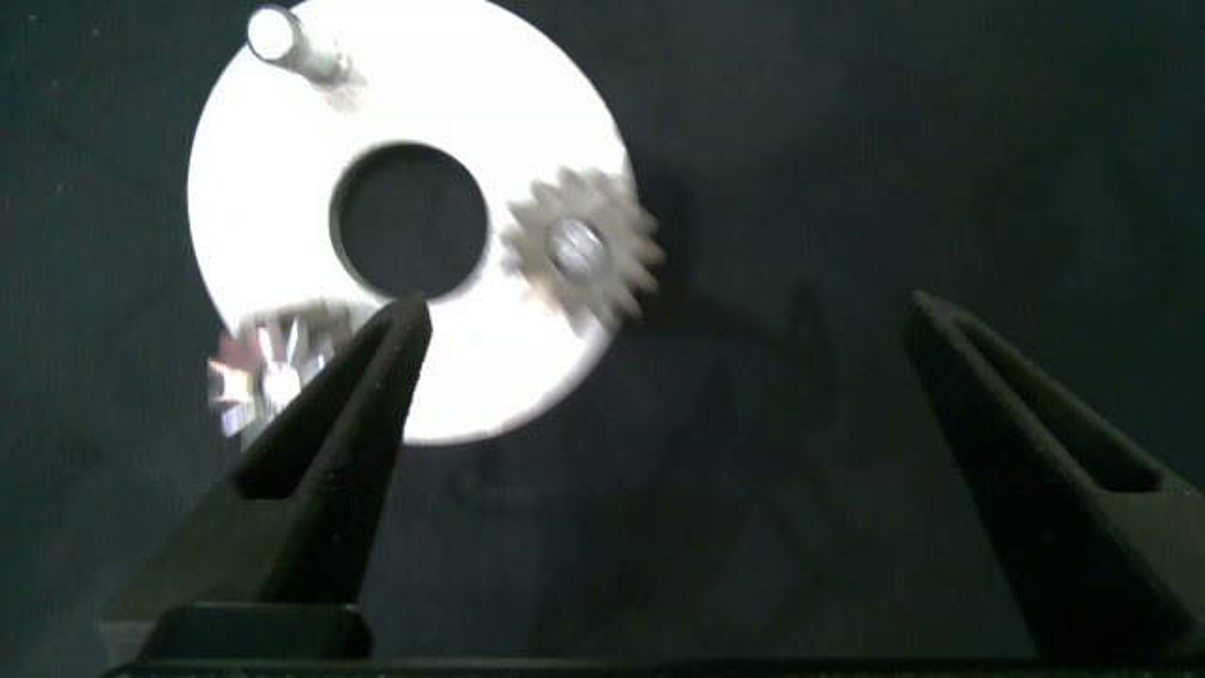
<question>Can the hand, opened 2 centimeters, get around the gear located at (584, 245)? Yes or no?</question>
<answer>No</answer>
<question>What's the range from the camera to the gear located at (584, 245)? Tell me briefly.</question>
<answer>Close to 16.3 centimeters.</answer>
